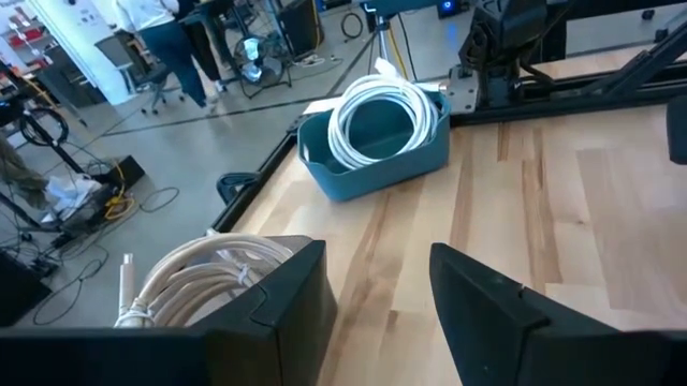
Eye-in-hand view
If you rotated this photo by 180 degrees, would the beige coil at x=204, y=276 be the higher of the two, compared with the white coil at x=375, y=113?
Answer:
yes
If the arm drove the camera straight at either of the beige coil at x=204, y=276 or the white coil at x=375, y=113 at the same speed, which would leave more time to stop before impact?
Answer:
the white coil
Moving from the beige coil at x=204, y=276 to the white coil at x=375, y=113, does the horizontal pixel coordinate increase?
Answer:
yes
If this photo were rotated 90 degrees clockwise, would the beige coil at x=204, y=276 end up nearer the bottom or top?
Answer:
top
Suppose a depth sensor read the white coil at x=375, y=113 as exactly as far away as the beige coil at x=204, y=276, and the reading for the beige coil at x=204, y=276 was accurate. Was the reading for the white coil at x=375, y=113 too low or too high?
Answer:
too low
